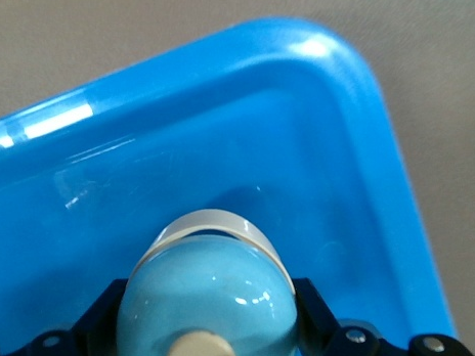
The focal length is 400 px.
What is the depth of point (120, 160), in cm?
16.8
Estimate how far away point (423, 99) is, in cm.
16.2
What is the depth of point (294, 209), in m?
0.167
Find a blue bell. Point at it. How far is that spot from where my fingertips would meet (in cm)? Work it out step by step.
Where the fingertips would meet: at (211, 292), depth ≈ 16.4 cm
Blue bell: at (205, 314), depth ≈ 11.3 cm
Ahead = object depth − fingertip depth = 11.3 − 16.4 = -5.1 cm
Right of the fingertips ≈ 0.2 cm
Down from the fingertips ≈ -1.2 cm
Straight-line distance = √(ahead² + right² + down²) = √((-5.1)² + 0.2² + (-1.2)²) = 5.2 cm
